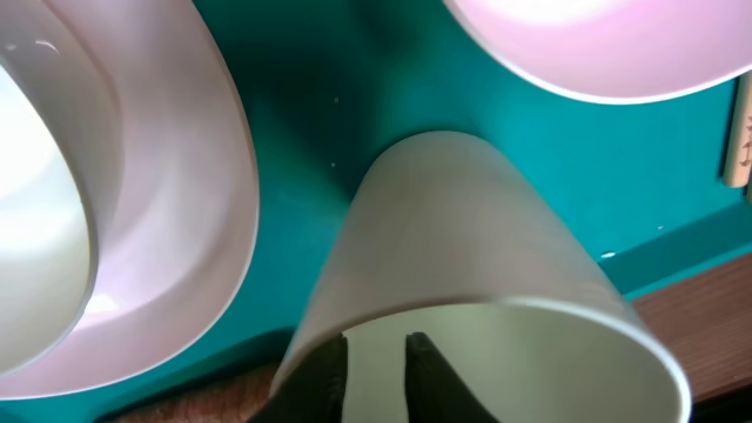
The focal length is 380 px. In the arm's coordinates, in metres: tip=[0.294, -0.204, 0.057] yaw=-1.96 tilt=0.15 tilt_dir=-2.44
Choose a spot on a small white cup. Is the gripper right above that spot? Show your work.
Small white cup: pixel (457, 222)
Going straight down, the gripper lands at: (354, 220)
Gap right in the picture ≈ 0.017 m
Gap up in the picture ≈ 0.036 m
Picture right, in the arm's axes = (cos(yaw), sin(yaw)) = (cos(-1.96), sin(-1.96)) = (-0.379, -0.925)
Picture up, in the arm's axes = (-sin(yaw), cos(yaw)) = (0.925, -0.379)
Move = gap right × picture right + gap up × picture up = 0.017 × (-0.379, -0.925) + 0.036 × (0.925, -0.379) = (0.027, -0.029) m
Goal = tip + move = (0.294, -0.204) + (0.027, -0.029) = (0.321, -0.233) m
Length of the move = √(0.027² + (-0.029)²) = 0.040 m
Lined up (within 0.02 m)? 0.040 ≥ 0.02, so no
